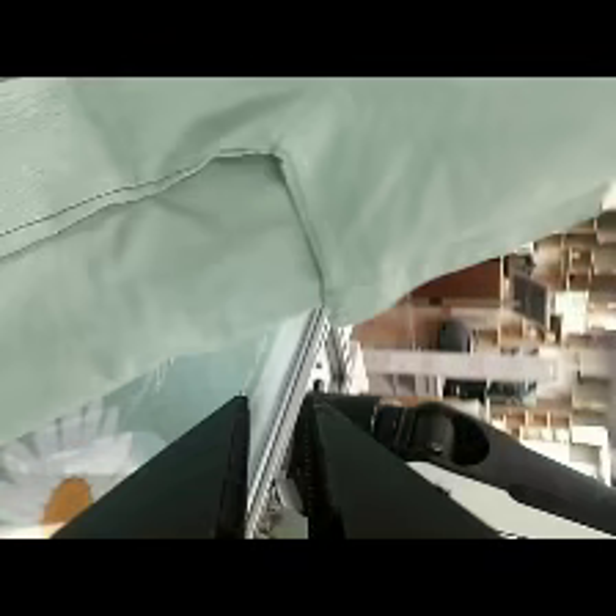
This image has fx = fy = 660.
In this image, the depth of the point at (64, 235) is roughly 12 inches.
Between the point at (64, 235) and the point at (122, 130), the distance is 3 inches.
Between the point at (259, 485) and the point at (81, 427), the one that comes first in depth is the point at (81, 427).
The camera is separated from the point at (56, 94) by 12 inches.
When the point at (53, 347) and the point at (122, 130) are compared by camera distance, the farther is the point at (122, 130).
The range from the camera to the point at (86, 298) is 13 inches.
